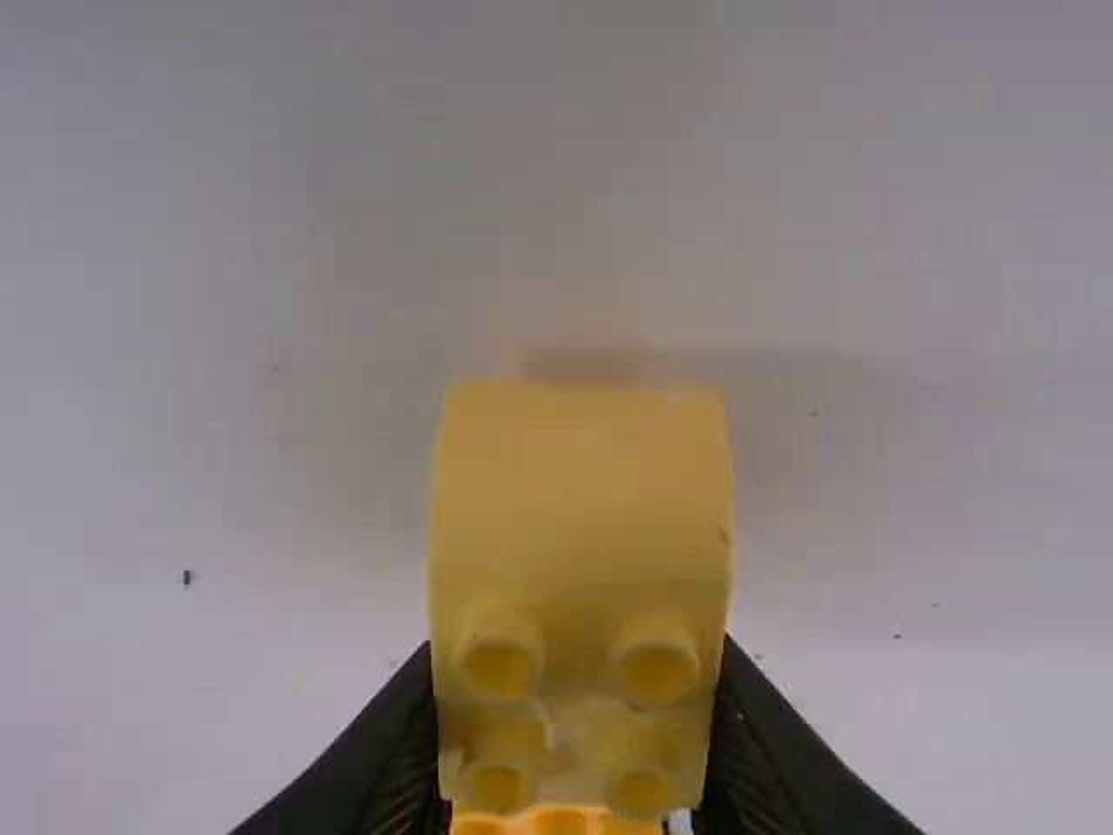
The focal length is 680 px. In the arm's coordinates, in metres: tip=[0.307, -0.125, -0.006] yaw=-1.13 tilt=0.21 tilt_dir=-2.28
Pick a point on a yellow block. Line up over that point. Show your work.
Yellow block: at (581, 526)
Where the gripper would land: (574, 670)
Error right in the image ≈ 0.001 m
Error up in the image ≈ 0.032 m
Image right, in the arm's axes = (cos(yaw), sin(yaw)) = (cos(-1.13), sin(-1.13)) = (0.427, -0.904)
Image up, in the arm's axes = (-sin(yaw), cos(yaw)) = (0.904, 0.427)
Move = error right × image right + error up × image up = 0.001 × (0.427, -0.904) + 0.032 × (0.904, 0.427) = (0.029, 0.013) m
New position = tip + move = (0.307, -0.125) + (0.029, 0.013) = (0.336, -0.112) m
Distance to move = √(0.029² + 0.013²) = 0.032 m
Lined up before moving (within 0.02 m)? 0.032 ≥ 0.02, so no
